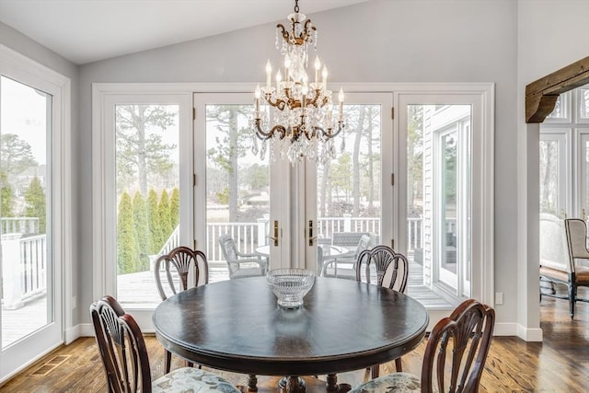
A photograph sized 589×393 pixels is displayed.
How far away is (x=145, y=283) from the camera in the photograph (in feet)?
11.6

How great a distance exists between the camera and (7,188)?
2729 mm

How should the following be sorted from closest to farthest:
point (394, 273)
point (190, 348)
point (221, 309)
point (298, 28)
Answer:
point (190, 348) → point (221, 309) → point (394, 273) → point (298, 28)

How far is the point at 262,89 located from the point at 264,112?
127 mm

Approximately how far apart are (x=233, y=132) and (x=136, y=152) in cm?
94

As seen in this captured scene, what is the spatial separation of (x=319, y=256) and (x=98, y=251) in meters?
2.09

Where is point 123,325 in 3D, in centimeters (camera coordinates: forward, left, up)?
(125, 58, -44)

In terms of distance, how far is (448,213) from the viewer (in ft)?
11.9

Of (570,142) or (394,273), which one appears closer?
(394,273)

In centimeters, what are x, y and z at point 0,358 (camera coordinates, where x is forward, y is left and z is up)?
(258, 207, -114)

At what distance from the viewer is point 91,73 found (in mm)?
3457

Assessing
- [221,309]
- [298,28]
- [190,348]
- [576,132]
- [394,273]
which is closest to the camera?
[190,348]

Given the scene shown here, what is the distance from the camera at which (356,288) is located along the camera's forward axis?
2311 millimetres

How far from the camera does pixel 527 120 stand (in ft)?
11.0

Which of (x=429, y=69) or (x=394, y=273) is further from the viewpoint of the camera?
(x=429, y=69)

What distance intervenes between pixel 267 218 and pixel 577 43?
2.85 meters

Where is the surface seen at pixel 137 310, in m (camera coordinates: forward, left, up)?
(3.49, 1.49, -1.08)

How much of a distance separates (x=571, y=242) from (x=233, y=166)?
3604mm

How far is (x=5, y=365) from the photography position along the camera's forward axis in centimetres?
264

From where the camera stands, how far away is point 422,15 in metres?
3.45

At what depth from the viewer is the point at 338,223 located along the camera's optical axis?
3.49 meters

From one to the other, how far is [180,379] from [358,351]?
2.92ft

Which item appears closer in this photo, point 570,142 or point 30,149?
point 30,149
